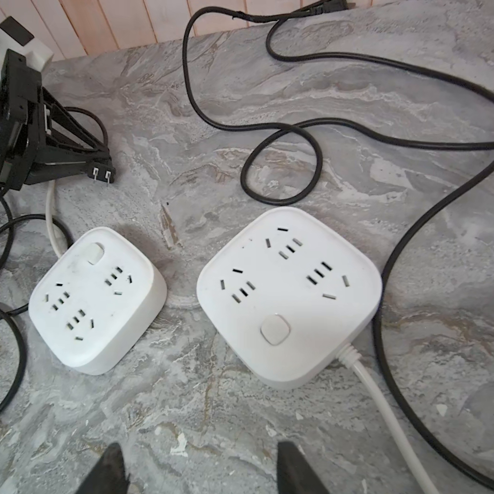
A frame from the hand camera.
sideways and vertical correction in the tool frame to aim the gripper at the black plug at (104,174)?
To center the black plug at (104,174) on the tool axis, the gripper moves 10.5 centimeters left and 3.1 centimeters up.
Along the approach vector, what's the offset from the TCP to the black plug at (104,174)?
Depth-wise, along the approach, the black plug at (104,174) lies in front of the fingers by 28.0 centimeters.
